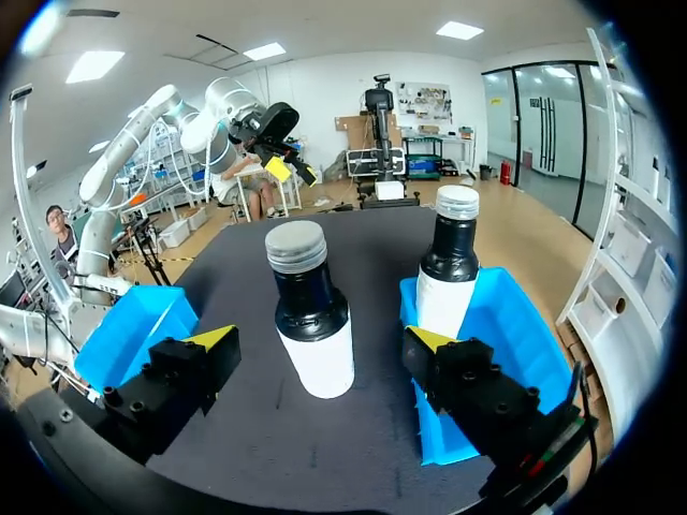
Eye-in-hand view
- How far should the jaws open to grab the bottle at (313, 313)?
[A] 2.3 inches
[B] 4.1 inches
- A
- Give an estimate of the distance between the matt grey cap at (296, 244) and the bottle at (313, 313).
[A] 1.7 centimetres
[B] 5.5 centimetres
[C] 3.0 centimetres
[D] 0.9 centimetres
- B
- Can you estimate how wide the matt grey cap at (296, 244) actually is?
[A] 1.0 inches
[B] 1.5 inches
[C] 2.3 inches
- B
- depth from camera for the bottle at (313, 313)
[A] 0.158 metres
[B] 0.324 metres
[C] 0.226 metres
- A
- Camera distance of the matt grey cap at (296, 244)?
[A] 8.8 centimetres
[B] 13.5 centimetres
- B
